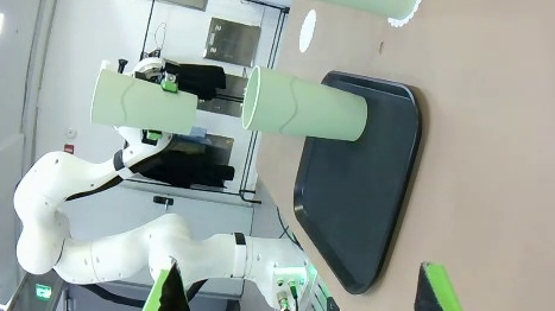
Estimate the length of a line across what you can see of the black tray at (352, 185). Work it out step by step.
Physical span ≈ 26.6 cm
Opposite edges: (329, 264), (380, 80)
Span in the image = √((380 − 329)² + (264 − 80)²) = 191 px
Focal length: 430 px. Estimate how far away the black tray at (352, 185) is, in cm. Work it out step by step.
Depth = focal length × physical span / span in the image = 430 × 26.6 / 191 = 59.9 cm
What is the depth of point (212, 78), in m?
3.94
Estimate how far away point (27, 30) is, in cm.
320.1
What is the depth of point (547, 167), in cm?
28.3
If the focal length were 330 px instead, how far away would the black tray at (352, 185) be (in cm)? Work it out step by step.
Depth = focal length × physical span / span in the image = 330 × 26.6 / 191 = 46.0 cm
